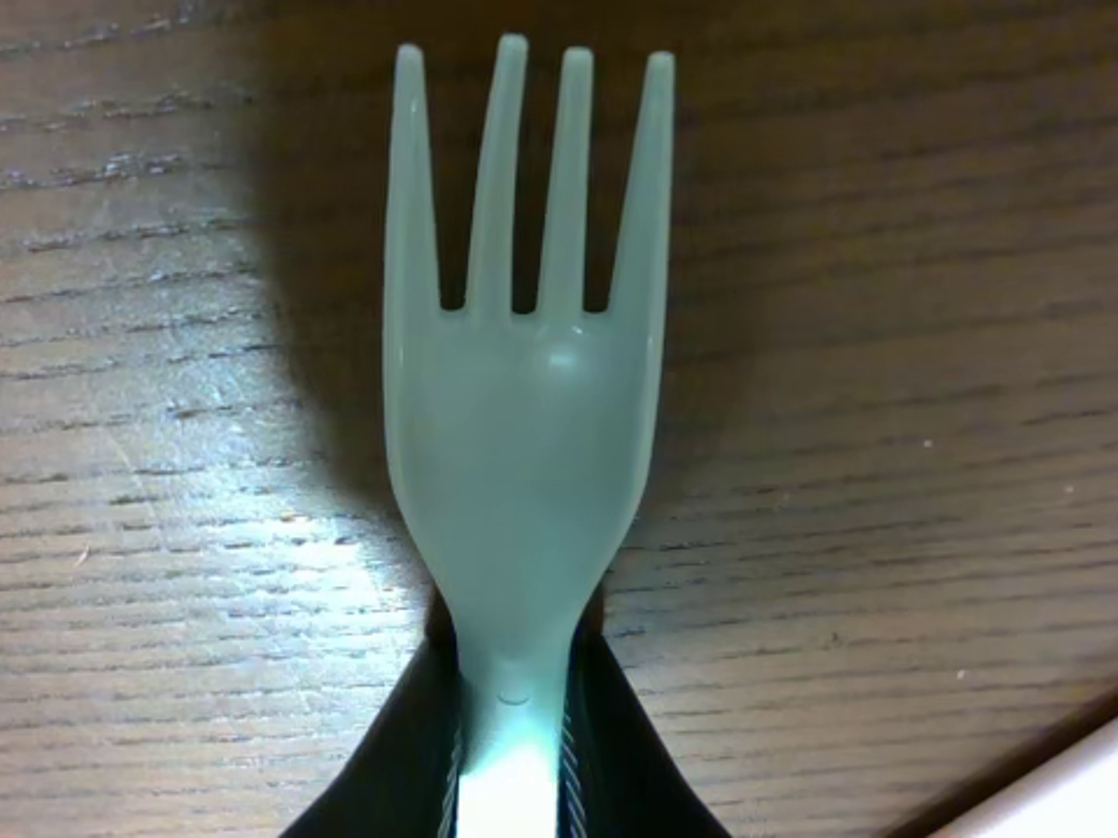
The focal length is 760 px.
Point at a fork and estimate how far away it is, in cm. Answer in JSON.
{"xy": [522, 392], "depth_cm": 7.1}
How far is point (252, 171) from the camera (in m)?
0.065
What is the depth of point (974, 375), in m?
0.075
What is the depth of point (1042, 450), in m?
0.079
